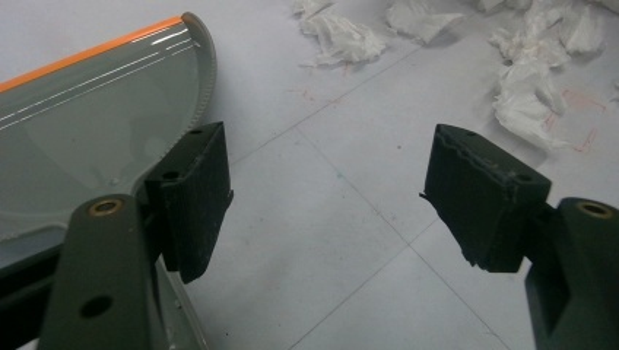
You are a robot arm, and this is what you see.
camera-to-pixel (66, 18) minus camera-to-pixel (495, 101)? A rough figure will do. -> 2 inches
Where along the depth axis is pixel (475, 174), counting from the camera? A rough figure will do. -> 3 inches
For the log: distance between the dustpan @ (88, 115) and pixel (495, 101)? A rough figure will do. -> 10 inches
So is pixel (89, 232) further from the camera than 1.1 inches, would you say? Return a boolean. -> true
Which is more close to camera, the dustpan @ (88, 115) or pixel (584, 238)? -> pixel (584, 238)
Checking: how far is pixel (575, 78) from my camera right now? A rough figure will do. -> 8 inches
What's the depth of pixel (253, 174) in this frame? A rough figure will do. -> 7 inches
